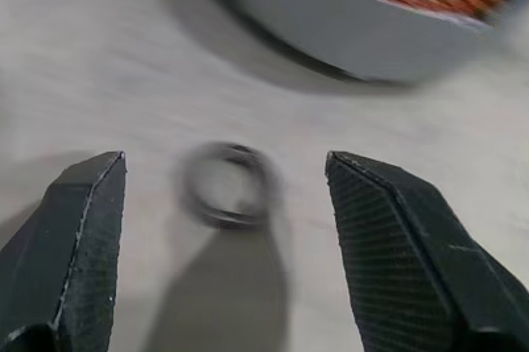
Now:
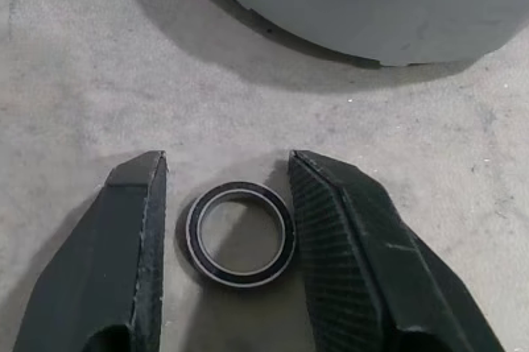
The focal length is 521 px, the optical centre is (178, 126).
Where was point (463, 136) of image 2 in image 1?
[408, 141]
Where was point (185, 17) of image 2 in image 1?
[197, 16]
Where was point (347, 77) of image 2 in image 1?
[323, 83]
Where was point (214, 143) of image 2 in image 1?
[211, 114]
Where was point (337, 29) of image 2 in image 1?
[321, 39]
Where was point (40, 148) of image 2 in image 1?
[65, 94]
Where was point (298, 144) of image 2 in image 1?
[279, 126]
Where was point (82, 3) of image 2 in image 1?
out of view
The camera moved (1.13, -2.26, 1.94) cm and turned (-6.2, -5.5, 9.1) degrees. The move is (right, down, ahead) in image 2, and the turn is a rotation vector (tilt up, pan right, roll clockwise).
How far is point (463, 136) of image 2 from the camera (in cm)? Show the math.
In image 1: (408, 141)
Lens distortion: small
Without the rotation = (408, 141) rotated by (6.2, 5.5, -9.1) degrees = (467, 41)
Disparity in y = 41 - 136 = -95 px
Pixels from centre = 41 - 126 = -85 px
Depth = (focal length · move down - pixels from centre · move ahead) / disparity = (521 · (-2.26) - (-85) · 1.94) / (-95) = (-1177.46 - (-164.9)) / (-95) = -1012.56 / (-95) = 10.7 cm
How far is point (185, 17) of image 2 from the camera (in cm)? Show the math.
In image 1: (197, 16)
Lens distortion: small
Without the rotation = (197, 16) rotated by (6.2, 5.5, -9.1) degrees = (226, -51)
Disparity in y = -51 - 17 = -68 px
Pixels from centre = -51 - 126 = -177 px
Depth = (focal length · move down - pixels from centre · move ahead) / disparity = (521 · (-2.26) - (-177) · 1.94) / (-68) = (-1177.46 - (-343.38)) / (-68) = -834.08 / (-68) = 12.3 cm
